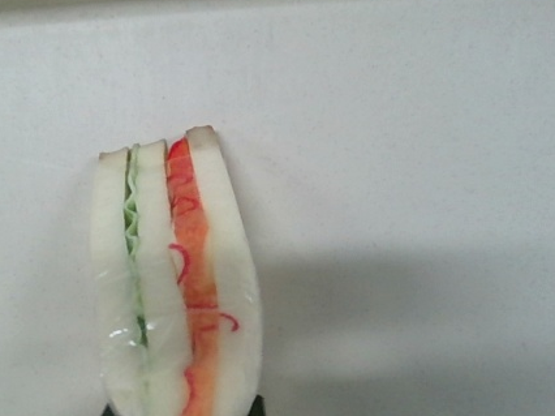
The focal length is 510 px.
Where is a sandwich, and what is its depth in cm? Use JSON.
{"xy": [177, 317], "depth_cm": 14.1}
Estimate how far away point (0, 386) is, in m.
0.212
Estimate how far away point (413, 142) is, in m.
0.205
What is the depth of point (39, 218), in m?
0.204
